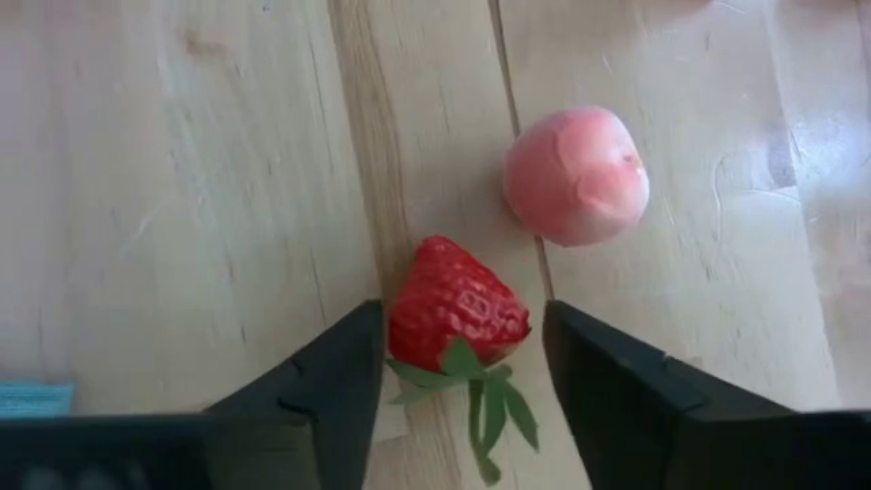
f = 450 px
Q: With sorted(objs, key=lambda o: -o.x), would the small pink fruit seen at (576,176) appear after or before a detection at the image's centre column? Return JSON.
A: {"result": "before"}
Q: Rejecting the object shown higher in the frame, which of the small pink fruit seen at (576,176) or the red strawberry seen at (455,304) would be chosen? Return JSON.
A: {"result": "the red strawberry"}
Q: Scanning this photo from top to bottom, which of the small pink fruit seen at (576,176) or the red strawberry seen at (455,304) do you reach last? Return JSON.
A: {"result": "the red strawberry"}
